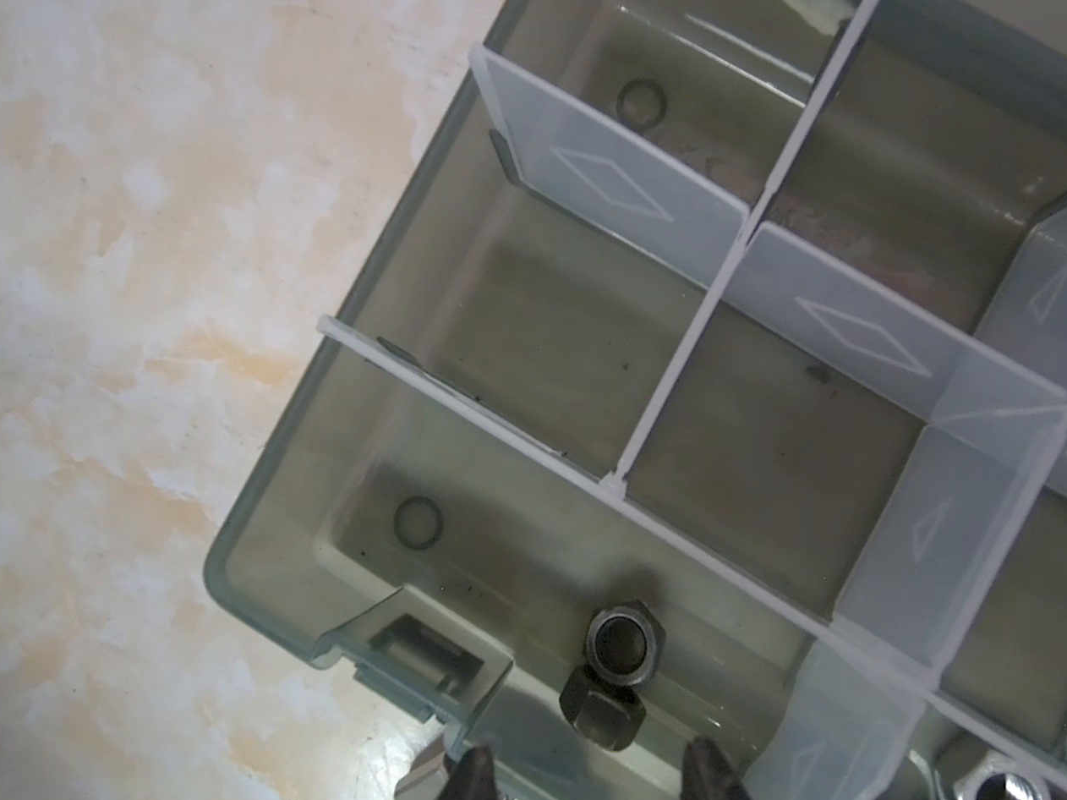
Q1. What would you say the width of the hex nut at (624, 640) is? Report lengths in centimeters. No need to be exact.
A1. 2

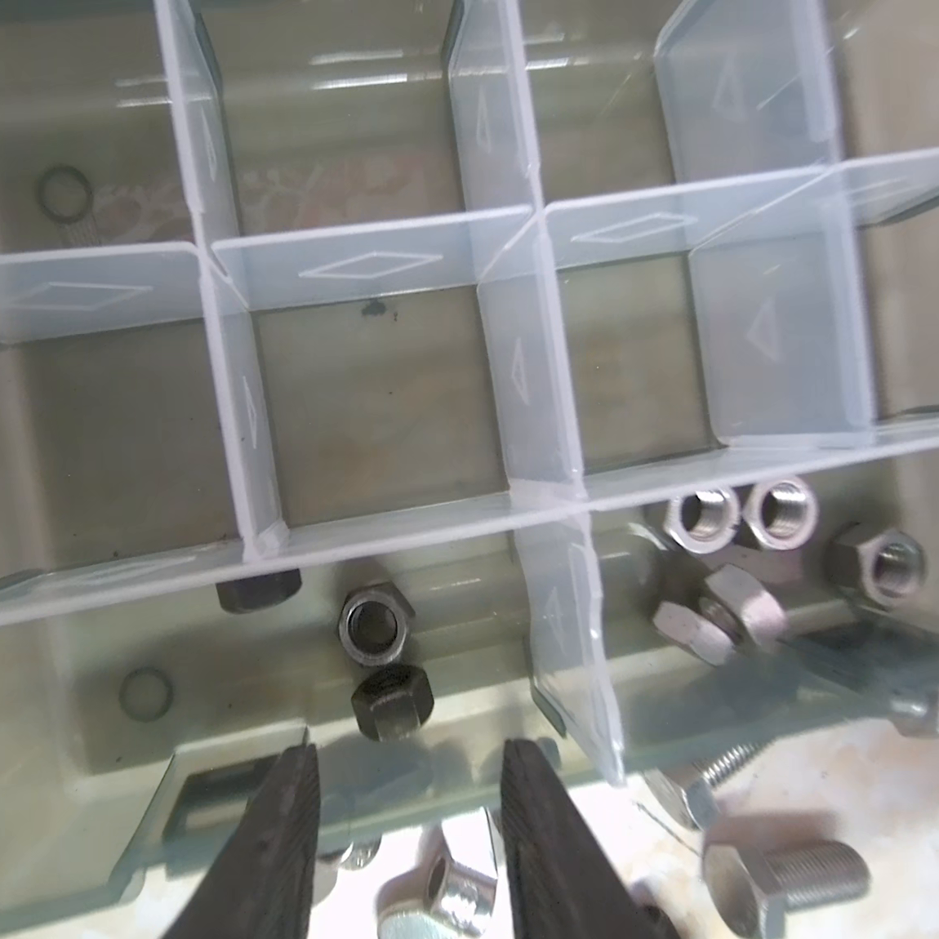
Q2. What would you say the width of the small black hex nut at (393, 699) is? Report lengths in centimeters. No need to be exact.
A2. 2

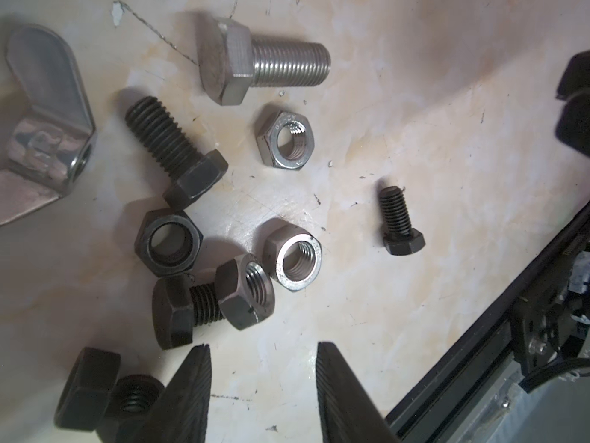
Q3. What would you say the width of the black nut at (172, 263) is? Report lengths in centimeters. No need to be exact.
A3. 2

